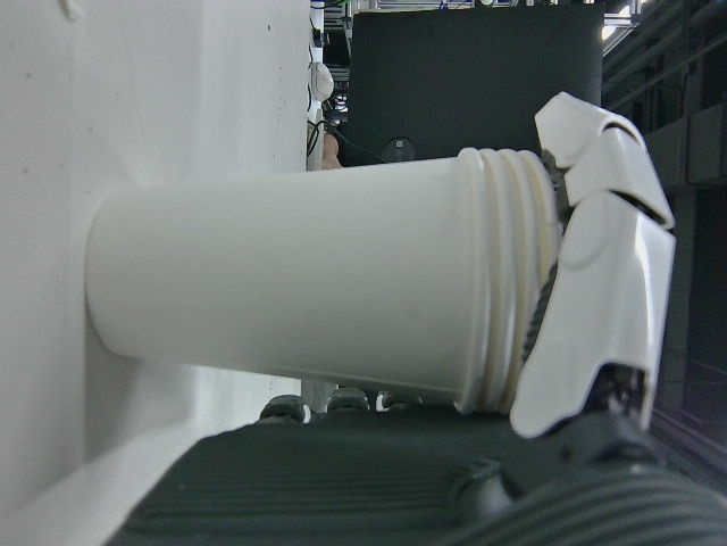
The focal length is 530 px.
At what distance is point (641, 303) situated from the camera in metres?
0.079

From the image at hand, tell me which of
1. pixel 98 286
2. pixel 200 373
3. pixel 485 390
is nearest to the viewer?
pixel 485 390

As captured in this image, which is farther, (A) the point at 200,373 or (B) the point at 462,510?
(A) the point at 200,373

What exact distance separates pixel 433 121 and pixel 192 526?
2.123ft

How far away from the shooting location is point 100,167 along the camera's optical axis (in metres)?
0.149

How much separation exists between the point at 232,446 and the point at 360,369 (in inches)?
1.65

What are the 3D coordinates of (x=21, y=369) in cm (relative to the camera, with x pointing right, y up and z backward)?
(-7.9, -2.1, -12.0)

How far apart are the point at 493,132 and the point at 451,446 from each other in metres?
0.620

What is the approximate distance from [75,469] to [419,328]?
0.102 m

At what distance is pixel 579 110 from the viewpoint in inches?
4.06

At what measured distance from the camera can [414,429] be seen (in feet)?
0.325

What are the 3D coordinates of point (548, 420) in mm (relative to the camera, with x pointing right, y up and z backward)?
(27, -21, -78)

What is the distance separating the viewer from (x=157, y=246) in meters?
0.135

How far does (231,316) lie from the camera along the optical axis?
12.9 cm

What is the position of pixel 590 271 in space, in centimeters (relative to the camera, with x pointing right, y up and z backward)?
(3.5, 0.1, -8.3)

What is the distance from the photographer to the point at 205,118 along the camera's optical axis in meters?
0.229

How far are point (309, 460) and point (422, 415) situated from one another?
3.6 cm

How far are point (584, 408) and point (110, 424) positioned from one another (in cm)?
14.0

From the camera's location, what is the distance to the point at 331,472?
8.2cm

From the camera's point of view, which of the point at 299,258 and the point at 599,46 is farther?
the point at 599,46

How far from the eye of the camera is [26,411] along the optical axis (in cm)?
12.2

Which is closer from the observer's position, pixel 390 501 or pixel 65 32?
pixel 390 501

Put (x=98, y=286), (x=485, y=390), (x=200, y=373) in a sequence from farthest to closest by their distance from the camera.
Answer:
(x=200, y=373) → (x=98, y=286) → (x=485, y=390)
